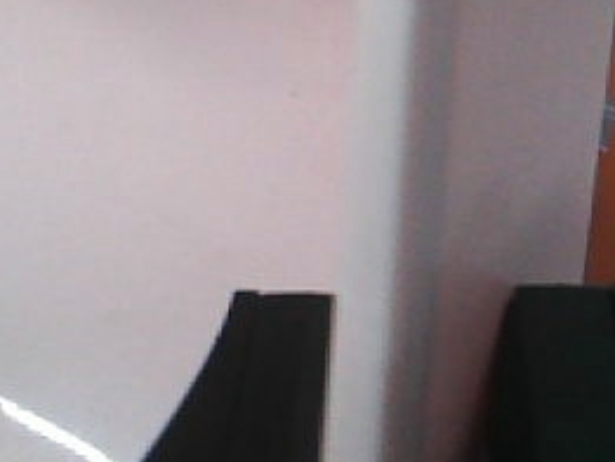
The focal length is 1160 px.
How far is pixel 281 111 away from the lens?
221 millimetres

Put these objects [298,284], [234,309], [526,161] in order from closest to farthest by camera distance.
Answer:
[234,309] → [526,161] → [298,284]

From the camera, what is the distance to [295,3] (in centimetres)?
21.7

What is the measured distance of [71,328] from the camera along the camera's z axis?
0.225 meters

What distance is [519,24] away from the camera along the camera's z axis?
0.128 meters

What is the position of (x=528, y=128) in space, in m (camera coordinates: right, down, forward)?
(0.026, -0.012, 0.135)

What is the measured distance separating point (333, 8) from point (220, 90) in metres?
0.026

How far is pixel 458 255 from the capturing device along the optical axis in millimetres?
104

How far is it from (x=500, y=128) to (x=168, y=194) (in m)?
0.111

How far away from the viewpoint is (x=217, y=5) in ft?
0.715

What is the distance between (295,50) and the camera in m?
0.219

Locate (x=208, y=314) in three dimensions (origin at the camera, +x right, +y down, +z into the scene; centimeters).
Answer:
(-1.8, 1.5, 21.9)

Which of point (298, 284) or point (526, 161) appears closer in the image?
point (526, 161)

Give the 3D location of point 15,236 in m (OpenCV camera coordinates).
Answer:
(-0.054, 0.000, 0.227)

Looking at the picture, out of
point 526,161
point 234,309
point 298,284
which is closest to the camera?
point 234,309

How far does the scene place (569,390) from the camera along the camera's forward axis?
0.097m

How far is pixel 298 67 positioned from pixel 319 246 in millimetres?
34

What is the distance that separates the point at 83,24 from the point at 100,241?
40 mm

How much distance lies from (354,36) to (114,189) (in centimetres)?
5.3

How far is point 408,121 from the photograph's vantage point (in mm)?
92

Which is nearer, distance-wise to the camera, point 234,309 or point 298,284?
point 234,309

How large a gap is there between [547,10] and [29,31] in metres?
0.117
